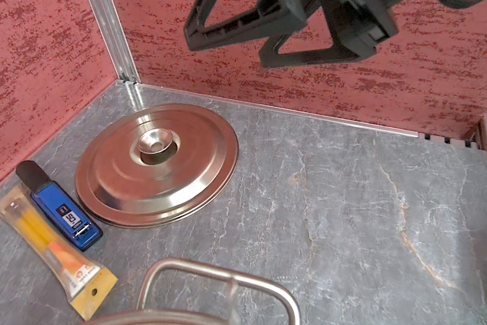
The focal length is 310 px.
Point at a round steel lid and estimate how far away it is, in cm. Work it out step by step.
Location: (155, 166)
Edges: (76, 192), (236, 139)
Size in pixels = sqrt((236 - 76)^2 + (192 - 139)^2) = 169 px
Actual size: about 26.0 cm
Depth = focal length * actual size / size in pixels = 310 * 26.0 / 169 = 47.7 cm
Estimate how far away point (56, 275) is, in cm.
37.3
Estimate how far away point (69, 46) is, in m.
0.595
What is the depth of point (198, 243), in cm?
39.7
